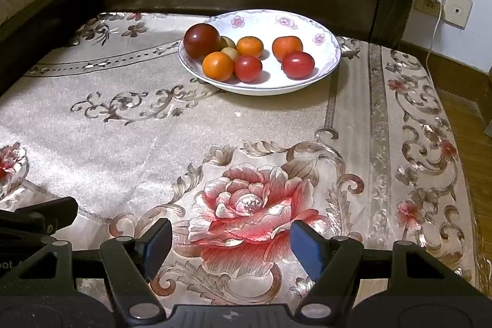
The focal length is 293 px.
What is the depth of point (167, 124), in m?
0.276
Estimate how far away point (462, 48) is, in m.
0.603
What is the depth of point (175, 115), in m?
0.283
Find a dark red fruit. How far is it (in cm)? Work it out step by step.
Pixel: (202, 41)
Endpoints: (184, 50), (218, 31)
Size in pixels = √((218 - 184)² + (50 - 31)²) = 39 px
Real size ≈ 4.1 cm
Depth = focal length × real size / size in pixels = 293 × 4.1 / 39 = 30.8 cm
